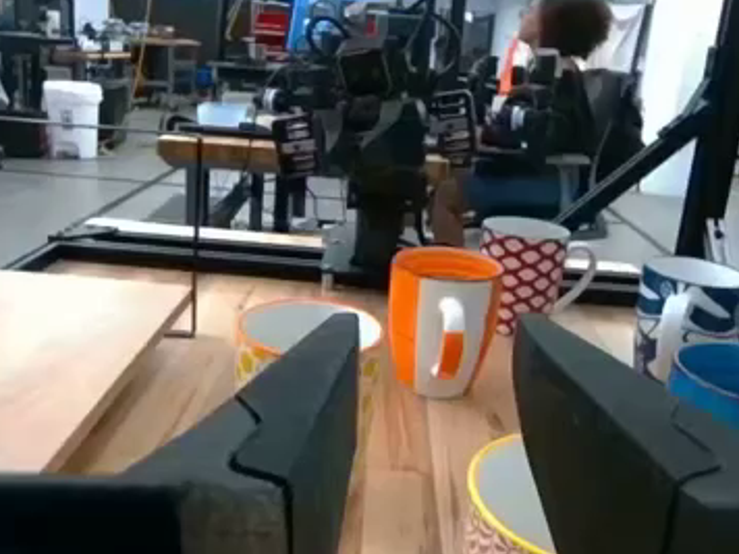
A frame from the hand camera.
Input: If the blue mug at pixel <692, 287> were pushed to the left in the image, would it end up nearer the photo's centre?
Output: Yes.
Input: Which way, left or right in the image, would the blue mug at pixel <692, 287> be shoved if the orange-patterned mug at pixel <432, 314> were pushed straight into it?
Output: Right.
